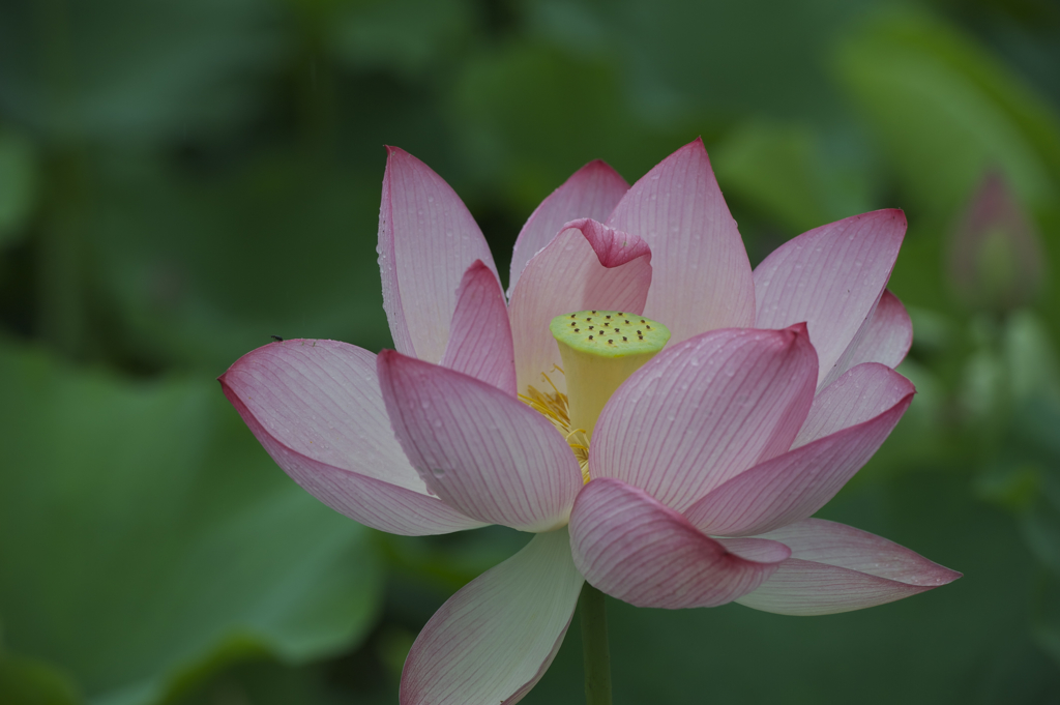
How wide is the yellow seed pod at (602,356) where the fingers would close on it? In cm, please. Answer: about 3.5 cm
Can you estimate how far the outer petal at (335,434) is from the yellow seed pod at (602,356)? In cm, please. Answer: about 7.5 cm
